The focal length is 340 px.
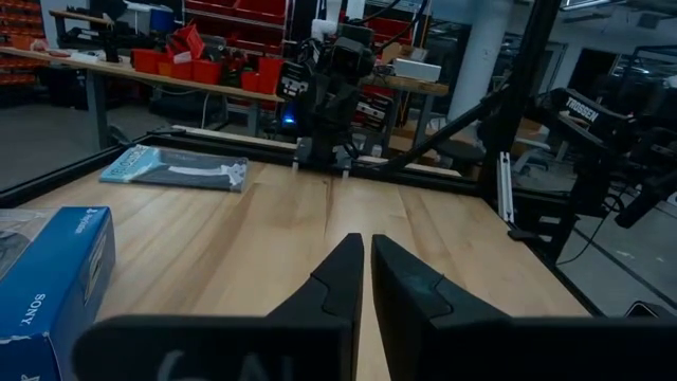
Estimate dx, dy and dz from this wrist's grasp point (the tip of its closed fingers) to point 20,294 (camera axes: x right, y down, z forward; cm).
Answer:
(-21.4, 4.5, 10.6)

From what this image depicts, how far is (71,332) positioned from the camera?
0.748ft

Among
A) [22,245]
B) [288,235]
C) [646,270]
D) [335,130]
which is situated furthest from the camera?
[646,270]

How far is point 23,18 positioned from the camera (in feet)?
11.292

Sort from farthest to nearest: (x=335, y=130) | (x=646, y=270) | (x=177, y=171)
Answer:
(x=646, y=270) → (x=335, y=130) → (x=177, y=171)

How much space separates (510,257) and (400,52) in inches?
87.21

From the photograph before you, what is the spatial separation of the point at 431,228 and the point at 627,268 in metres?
2.760

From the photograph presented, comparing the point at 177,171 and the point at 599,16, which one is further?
the point at 599,16

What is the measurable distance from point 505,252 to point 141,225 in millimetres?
528

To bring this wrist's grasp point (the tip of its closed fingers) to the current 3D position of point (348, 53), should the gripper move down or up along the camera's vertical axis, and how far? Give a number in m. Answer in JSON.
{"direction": "up", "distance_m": 0.240}

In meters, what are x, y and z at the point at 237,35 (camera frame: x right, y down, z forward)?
(-1.039, -1.584, 3.405)

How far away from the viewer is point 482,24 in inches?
156.97

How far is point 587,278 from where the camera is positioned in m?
2.292

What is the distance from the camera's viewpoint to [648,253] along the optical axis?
2.814m

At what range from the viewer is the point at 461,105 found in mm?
4293

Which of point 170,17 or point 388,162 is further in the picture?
point 170,17

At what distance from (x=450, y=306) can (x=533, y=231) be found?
844 mm

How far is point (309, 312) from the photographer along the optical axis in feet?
0.197

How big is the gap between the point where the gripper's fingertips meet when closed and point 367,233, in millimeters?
415

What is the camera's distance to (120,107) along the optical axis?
3465 millimetres

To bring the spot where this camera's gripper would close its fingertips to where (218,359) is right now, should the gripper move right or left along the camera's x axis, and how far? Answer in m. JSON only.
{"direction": "left", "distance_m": 0.023}

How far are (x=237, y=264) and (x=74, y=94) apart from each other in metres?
4.203

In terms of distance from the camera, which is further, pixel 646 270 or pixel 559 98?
pixel 646 270

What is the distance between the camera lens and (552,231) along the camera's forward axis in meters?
0.790

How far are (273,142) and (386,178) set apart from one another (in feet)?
0.959

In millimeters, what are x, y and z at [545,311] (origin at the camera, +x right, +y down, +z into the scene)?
(248, 143, 413)

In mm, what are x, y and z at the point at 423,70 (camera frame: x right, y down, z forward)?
(502, -754, 2086)
